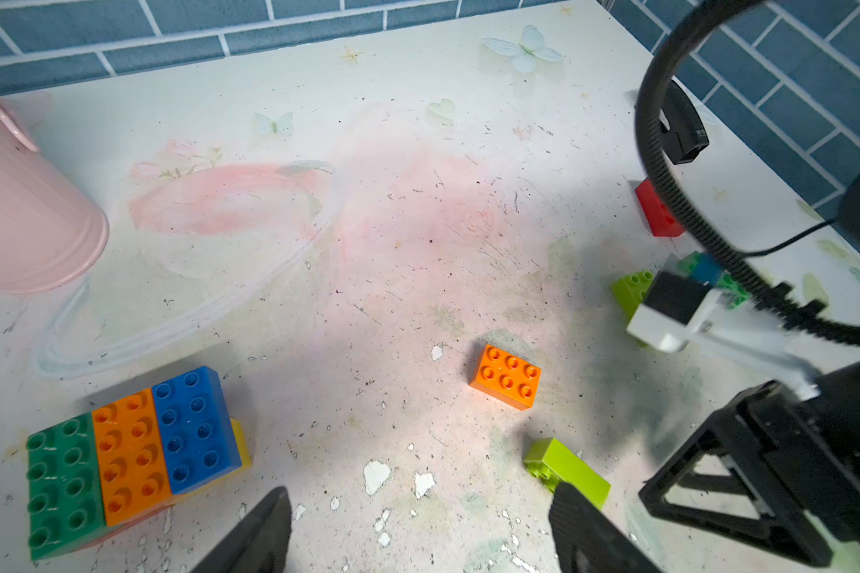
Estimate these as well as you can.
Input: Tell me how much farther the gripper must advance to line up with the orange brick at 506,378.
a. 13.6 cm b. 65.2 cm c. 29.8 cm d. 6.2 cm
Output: a
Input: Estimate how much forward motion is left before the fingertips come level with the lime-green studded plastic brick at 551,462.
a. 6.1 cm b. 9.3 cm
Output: b
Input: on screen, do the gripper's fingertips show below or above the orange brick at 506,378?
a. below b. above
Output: a
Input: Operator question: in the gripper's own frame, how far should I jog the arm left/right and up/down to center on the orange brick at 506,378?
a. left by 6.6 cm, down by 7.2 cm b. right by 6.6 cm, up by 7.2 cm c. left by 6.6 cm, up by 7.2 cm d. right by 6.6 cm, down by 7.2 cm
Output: d
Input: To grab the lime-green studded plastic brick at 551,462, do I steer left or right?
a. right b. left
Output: a
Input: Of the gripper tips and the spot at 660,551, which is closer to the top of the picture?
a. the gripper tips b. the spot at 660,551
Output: a
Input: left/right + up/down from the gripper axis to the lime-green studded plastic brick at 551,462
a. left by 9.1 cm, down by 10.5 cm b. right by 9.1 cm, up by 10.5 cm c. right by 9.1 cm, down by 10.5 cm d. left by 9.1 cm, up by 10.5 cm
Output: c
